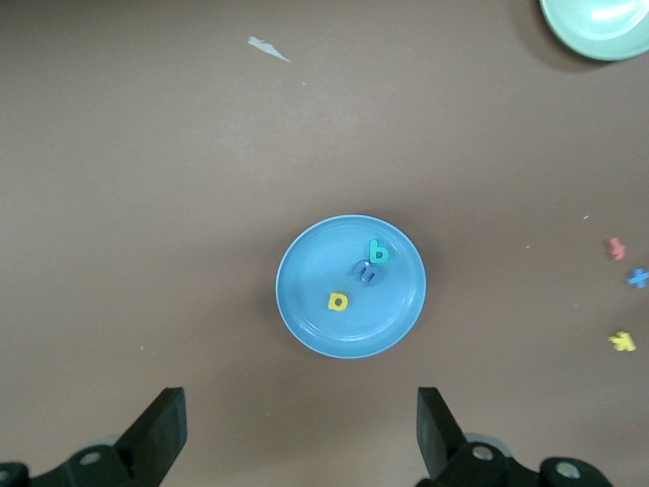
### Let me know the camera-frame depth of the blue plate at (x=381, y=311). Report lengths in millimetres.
540

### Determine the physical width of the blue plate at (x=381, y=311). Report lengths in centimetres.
19.6

